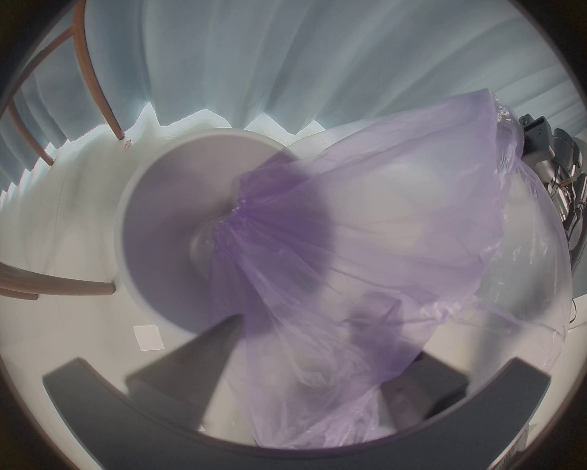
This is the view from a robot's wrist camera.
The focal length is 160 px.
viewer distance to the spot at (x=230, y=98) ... 308 millimeters
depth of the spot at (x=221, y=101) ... 328 millimeters
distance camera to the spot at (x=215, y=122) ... 392 millimeters
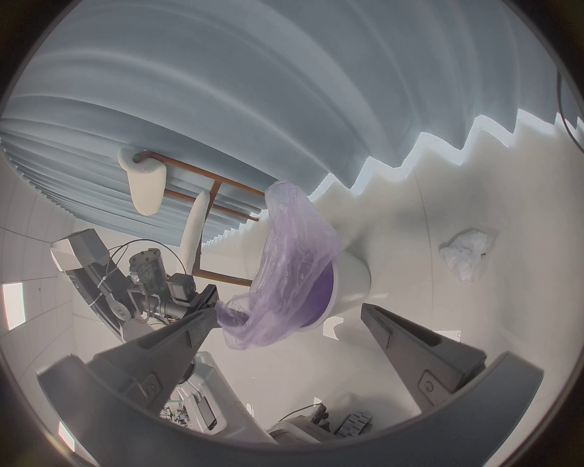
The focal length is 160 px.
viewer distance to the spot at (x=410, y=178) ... 401 millimeters
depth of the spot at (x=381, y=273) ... 418 millimeters
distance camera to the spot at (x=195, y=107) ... 319 millimeters
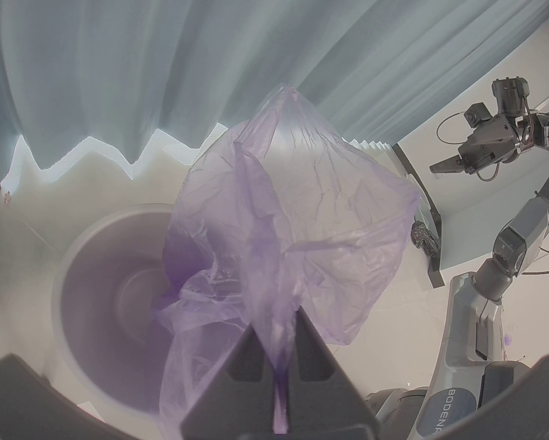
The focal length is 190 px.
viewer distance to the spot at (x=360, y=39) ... 410 millimeters
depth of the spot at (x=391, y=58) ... 510 millimeters
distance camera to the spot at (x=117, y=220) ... 173 millimeters
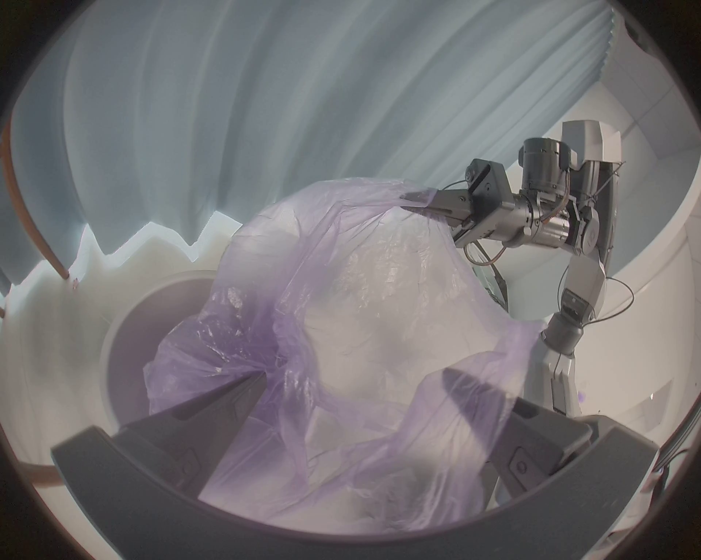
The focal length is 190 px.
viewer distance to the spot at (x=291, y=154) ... 461 millimeters
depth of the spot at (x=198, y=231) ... 385 millimeters
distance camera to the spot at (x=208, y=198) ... 374 millimeters
